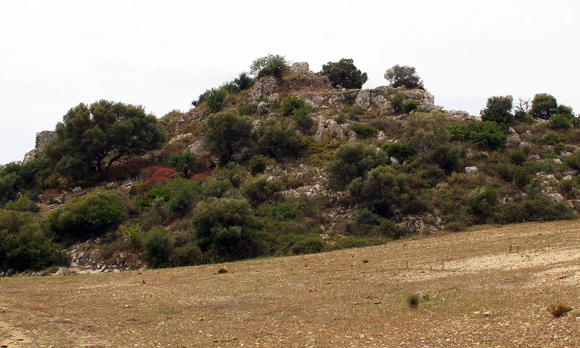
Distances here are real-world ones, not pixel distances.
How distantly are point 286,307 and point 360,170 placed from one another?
23.2 metres

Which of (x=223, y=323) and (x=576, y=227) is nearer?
(x=223, y=323)

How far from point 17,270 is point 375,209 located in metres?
22.6

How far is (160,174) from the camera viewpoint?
142 feet

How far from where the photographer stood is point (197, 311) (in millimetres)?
13266

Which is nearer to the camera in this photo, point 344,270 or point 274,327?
point 274,327

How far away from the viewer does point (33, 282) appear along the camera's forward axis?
1995cm

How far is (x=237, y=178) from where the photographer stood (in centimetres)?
3878

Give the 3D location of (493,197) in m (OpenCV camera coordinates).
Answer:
(13.61, 1.59, 30.66)

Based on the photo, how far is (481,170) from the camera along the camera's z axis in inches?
1460

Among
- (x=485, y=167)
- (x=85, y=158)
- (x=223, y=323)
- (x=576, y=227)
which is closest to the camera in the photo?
(x=223, y=323)

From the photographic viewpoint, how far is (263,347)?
9320 mm

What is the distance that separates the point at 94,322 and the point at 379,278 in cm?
919

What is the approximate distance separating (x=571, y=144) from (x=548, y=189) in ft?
44.7

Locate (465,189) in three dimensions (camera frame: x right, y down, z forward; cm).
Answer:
(1296, 111, 3388)

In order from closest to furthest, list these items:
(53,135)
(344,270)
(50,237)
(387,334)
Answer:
(387,334) < (344,270) < (50,237) < (53,135)

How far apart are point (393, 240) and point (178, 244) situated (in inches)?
519

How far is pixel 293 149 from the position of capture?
4766cm

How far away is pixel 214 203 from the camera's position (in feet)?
91.9

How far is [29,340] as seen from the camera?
10.0 m

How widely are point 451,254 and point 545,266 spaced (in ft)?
16.9

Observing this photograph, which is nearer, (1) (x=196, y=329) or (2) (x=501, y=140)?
(1) (x=196, y=329)

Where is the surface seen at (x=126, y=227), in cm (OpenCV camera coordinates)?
(-1172, 383, 3294)
